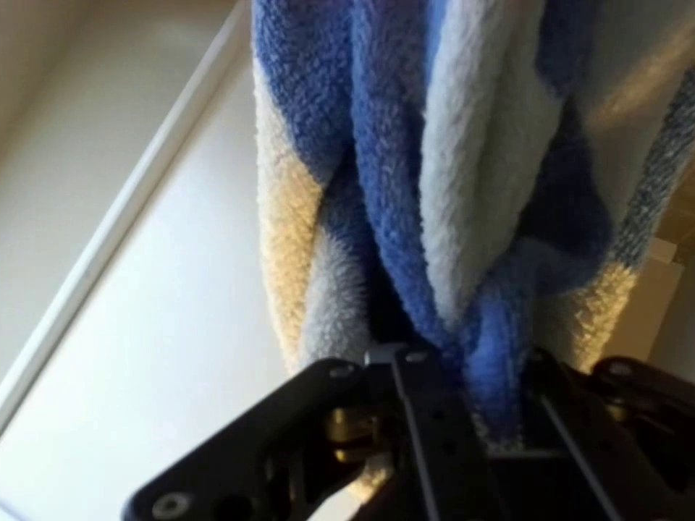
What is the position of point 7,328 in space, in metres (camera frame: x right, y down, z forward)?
(-0.912, 0.184, 1.431)

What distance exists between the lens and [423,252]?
11.0cm

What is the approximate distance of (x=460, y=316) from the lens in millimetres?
115

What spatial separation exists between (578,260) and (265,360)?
1.161 m

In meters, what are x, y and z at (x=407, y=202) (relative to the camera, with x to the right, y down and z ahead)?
(0.012, -0.012, 0.107)

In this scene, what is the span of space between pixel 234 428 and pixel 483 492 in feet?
0.158

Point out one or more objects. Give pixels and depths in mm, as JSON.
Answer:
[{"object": "bunched towel", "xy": [464, 145], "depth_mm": 98}]

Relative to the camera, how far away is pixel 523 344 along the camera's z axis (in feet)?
0.372

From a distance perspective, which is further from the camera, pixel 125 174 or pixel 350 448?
pixel 125 174

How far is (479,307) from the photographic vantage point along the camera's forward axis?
11.5 cm

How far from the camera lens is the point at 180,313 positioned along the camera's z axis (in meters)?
1.283

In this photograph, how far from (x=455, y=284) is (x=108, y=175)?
62.16 inches

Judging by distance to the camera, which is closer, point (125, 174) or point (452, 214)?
point (452, 214)

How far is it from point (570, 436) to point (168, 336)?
1277 mm

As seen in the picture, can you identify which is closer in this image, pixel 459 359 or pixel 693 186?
pixel 459 359

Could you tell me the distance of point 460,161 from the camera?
99 millimetres

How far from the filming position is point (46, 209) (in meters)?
1.509

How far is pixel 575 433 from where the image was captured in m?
0.092
